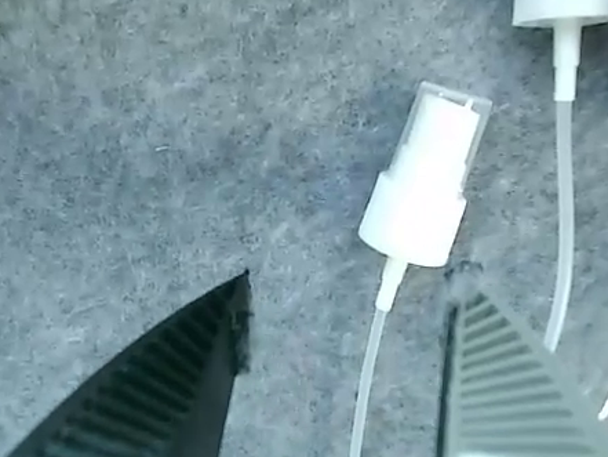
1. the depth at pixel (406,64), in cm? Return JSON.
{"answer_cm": 15.5}
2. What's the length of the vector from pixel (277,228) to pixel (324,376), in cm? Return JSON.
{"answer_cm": 4.6}
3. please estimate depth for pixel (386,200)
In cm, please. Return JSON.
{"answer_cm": 15.0}
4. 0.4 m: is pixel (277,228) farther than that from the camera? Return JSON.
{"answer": false}
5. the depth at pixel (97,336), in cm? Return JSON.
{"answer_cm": 18.6}
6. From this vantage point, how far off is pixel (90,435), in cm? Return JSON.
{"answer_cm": 8.8}
